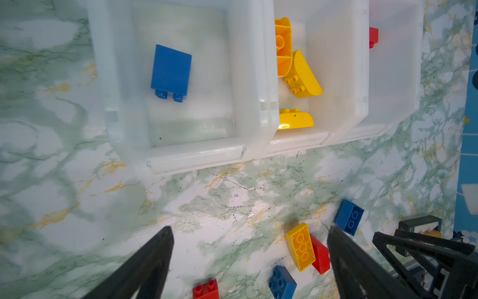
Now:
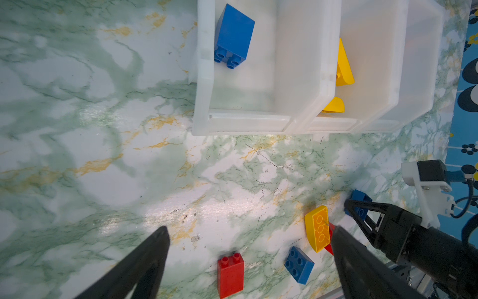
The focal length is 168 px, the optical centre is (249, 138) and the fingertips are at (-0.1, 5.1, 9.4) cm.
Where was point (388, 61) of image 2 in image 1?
[351, 69]
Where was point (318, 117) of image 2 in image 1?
[277, 140]
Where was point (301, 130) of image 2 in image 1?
[261, 154]
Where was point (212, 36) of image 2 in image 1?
[118, 95]
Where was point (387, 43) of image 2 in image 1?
[348, 49]
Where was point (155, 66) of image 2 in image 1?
[99, 114]
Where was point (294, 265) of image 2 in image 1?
[276, 287]
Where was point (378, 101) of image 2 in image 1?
[346, 112]
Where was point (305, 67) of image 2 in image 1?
[248, 95]
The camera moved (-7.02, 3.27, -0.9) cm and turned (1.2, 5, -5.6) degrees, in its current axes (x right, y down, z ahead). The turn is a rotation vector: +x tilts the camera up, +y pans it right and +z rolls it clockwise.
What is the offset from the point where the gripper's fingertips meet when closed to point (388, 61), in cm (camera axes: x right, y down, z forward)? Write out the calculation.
Same point in image 1: (351, 69)
Lens distortion: small
Without the rotation = (351, 69) rotated by (-1.2, -5, 5.6) degrees = (337, 85)
Parallax in x = 337 - 388 = -51 px
Pixels from centre = 337 - 249 = 88 px
Depth = (focal length * move right - pixels from centre * move ahead) / parallax = (168 * (-7.02) - 88 * (-0.9)) / (-51) = (-1179.36 - (-79.2)) / (-51) = -1100.16 / (-51) = 21.6 cm
Right of the camera ~ 17.9 cm
Down from the camera ~ -9.2 cm
Offset = (right, down, depth) - fingertips = (17.9, -9.2, 21.6) - (-0.1, 5.1, 9.4) = (18.0, -14.3, 12.2) cm
Between the fingers? no
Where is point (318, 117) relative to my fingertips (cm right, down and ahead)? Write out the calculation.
Same point in image 1: (277, 140)
Lens distortion: small
Without the rotation = (277, 140) rotated by (-1.2, -5, 5.6) degrees = (262, 145)
Parallax in x = 262 - 318 = -56 px
Pixels from centre = 262 - 249 = 13 px
Depth = (focal length * move right - pixels from centre * move ahead) / parallax = (168 * (-7.02) - 13 * (-0.9)) / (-56) = (-1179.36 - (-11.7)) / (-56) = -1167.66 / (-56) = 20.9 cm
Right of the camera ~ 8.6 cm
Down from the camera ~ -2.4 cm
Offset = (right, down, depth) - fingertips = (8.6, -2.4, 20.9) - (-0.1, 5.1, 9.4) = (8.7, -7.5, 11.5) cm
Between the fingers? no
